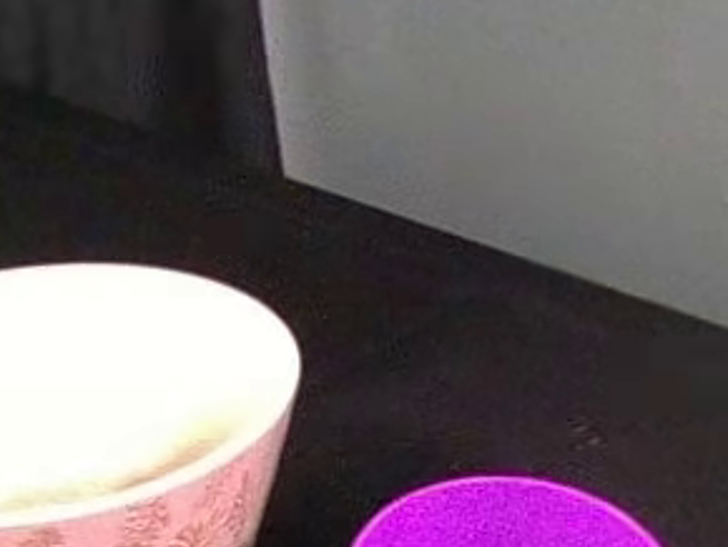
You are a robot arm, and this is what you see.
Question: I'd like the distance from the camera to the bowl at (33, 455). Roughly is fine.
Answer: 33 centimetres

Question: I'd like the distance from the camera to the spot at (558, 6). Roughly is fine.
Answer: 80 centimetres

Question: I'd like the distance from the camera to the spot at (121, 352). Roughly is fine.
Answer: 33 centimetres

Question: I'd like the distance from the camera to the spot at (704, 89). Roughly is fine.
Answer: 74 centimetres

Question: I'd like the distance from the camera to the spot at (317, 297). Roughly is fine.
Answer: 48 centimetres

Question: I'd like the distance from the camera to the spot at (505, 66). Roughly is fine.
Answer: 85 centimetres

